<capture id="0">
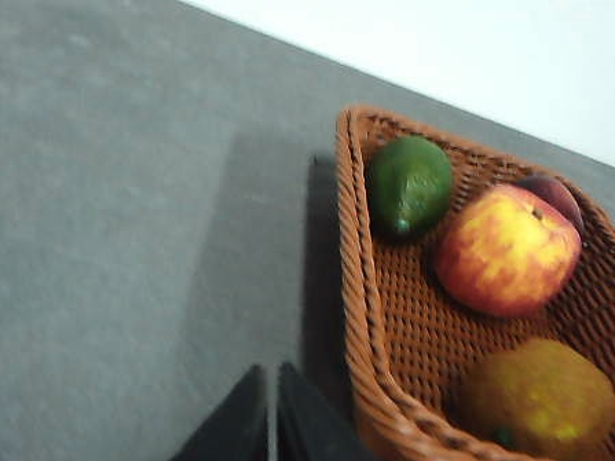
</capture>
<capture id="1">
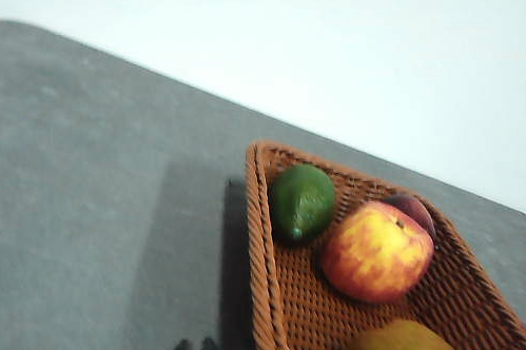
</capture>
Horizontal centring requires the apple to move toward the left.
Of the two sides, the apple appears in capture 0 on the right.
